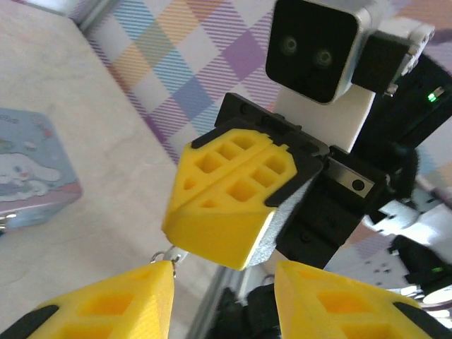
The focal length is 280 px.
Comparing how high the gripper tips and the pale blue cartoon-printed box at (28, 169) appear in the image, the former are lower.
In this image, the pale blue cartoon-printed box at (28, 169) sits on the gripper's left.
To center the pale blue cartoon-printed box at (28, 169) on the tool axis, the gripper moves 21.7 cm to the left and 6.2 cm down.
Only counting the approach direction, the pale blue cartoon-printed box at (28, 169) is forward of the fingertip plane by 20.9 cm.
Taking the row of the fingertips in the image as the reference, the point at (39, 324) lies below it.
